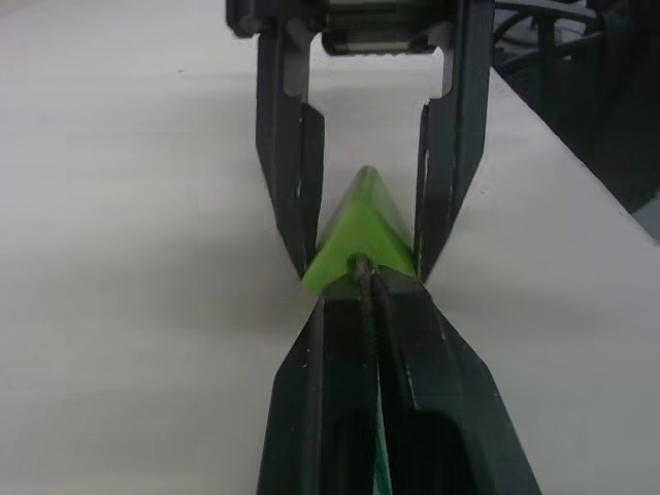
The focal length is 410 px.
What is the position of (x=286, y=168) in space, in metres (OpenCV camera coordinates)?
(-0.012, -0.021, 0.108)

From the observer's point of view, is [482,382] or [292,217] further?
[292,217]

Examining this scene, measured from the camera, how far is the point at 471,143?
0.101 meters

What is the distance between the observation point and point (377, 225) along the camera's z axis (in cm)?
10.5

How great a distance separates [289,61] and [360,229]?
5.0 centimetres

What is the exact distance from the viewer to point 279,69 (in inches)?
4.21

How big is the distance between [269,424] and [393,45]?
0.112 metres

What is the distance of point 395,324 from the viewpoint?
0.069m

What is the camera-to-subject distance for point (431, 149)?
0.103 m

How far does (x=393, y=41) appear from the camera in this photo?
0.399 ft

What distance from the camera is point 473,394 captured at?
6.2cm

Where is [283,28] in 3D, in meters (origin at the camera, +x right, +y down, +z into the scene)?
(-0.012, -0.058, 0.106)

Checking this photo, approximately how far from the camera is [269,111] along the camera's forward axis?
0.108 meters

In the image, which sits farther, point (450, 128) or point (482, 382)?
point (450, 128)

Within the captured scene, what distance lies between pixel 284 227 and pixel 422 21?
69 mm

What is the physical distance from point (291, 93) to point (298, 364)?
7.5 centimetres
